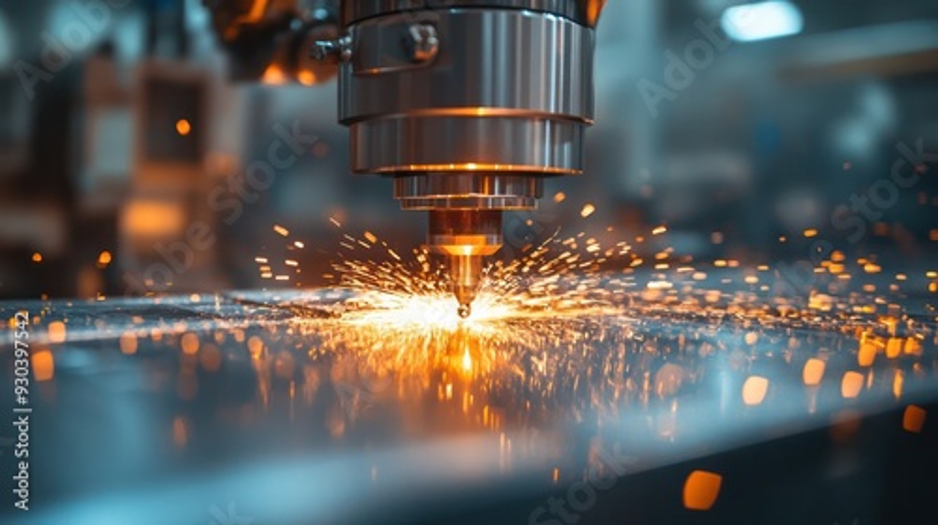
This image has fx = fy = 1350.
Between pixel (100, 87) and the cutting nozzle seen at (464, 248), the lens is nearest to the cutting nozzle seen at (464, 248).
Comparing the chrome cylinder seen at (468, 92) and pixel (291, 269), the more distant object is pixel (291, 269).
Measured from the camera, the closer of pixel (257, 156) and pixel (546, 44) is pixel (546, 44).
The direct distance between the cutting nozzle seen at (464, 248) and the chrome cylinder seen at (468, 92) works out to 2.9 inches.
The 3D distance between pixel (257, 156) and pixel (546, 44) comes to 9.7 inches.
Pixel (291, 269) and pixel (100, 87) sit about 5.5 inches from each other.
